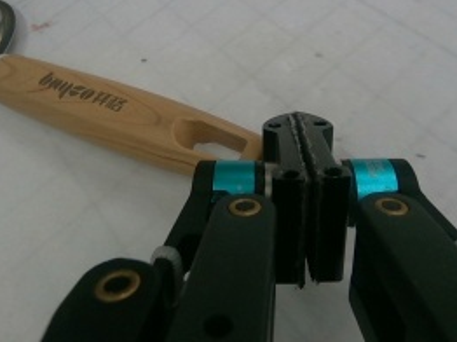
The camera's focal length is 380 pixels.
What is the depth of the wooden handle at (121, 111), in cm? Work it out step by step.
Physical size ≈ 2.1 cm
Endpoints: (109, 147), (130, 88)
Size in pixels = √((130 − 109)² + (147 − 88)²) = 63 px
Depth = focal length × physical size ÷ size in pixels = 380 × 2.1 ÷ 63 = 12.7 cm
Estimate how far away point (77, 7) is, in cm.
17.8
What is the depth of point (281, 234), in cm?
7.7
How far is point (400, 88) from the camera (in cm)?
12.9
